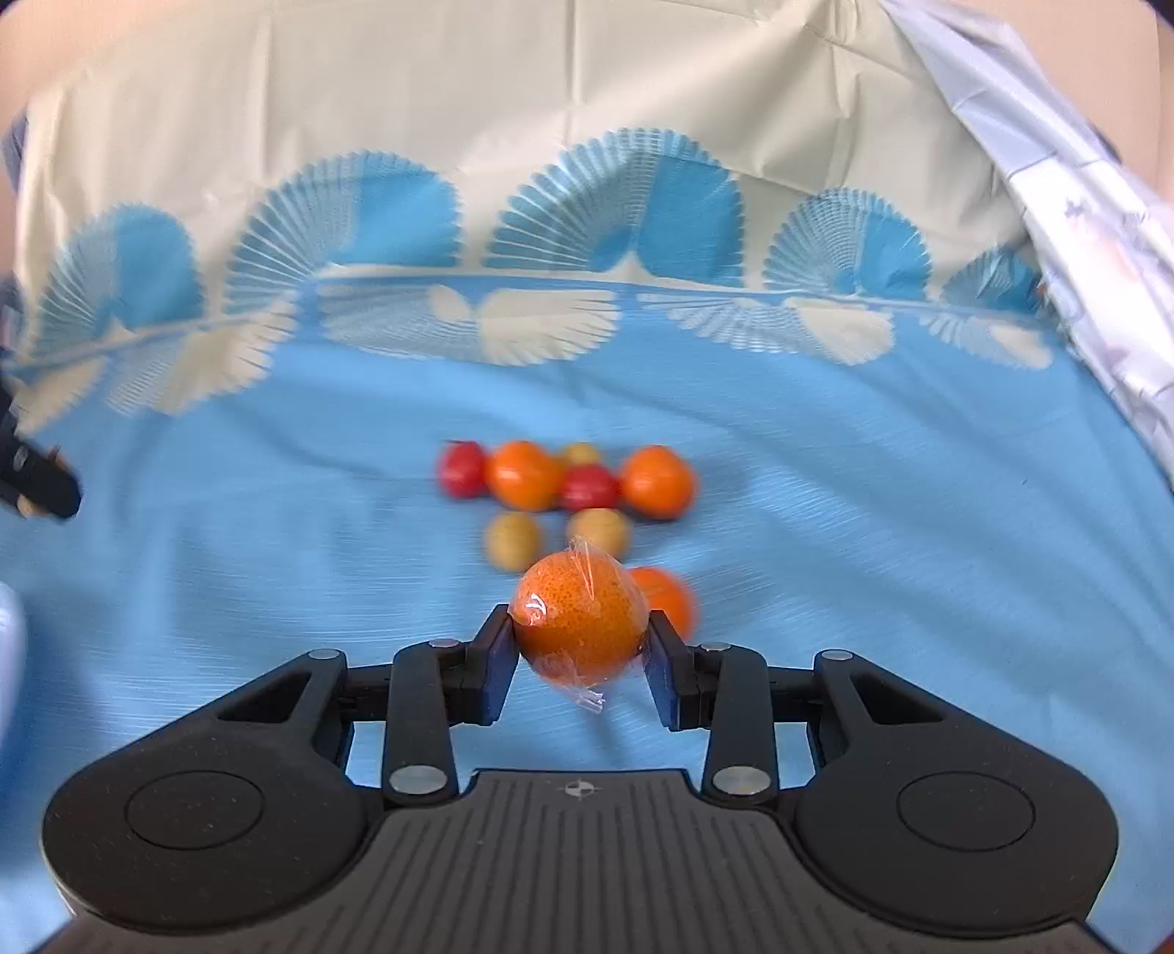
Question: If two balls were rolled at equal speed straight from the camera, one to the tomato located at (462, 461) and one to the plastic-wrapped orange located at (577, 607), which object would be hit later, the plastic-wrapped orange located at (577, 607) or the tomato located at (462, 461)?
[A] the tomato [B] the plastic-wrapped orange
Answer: [A] the tomato

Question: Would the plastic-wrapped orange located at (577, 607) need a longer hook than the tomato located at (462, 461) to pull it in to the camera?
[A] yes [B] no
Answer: [B] no

